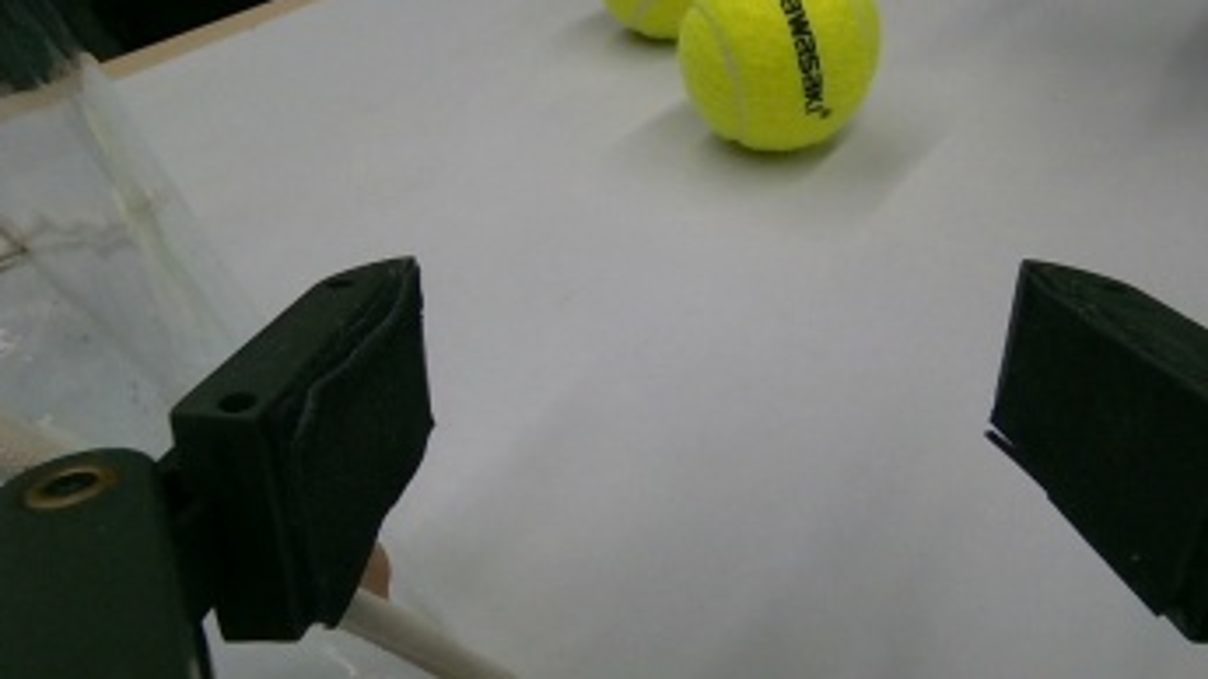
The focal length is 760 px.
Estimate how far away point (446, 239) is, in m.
0.243
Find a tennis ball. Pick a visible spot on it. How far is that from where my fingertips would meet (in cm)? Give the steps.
Where the fingertips would meet: pixel (729, 314), depth ≈ 11.2 cm
Tennis ball: pixel (779, 43), depth ≈ 22.8 cm
Forward = object depth − fingertip depth = 22.8 − 11.2 = 11.6 cm
Right of the fingertips ≈ 2.5 cm
Down from the fingertips ≈ -7.9 cm
Straight-line distance = √(forward² + right² + down²) = √(11.6² + 2.5² + (-7.9)²) = 14.3 cm
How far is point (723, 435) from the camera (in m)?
0.178
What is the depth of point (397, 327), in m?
0.090
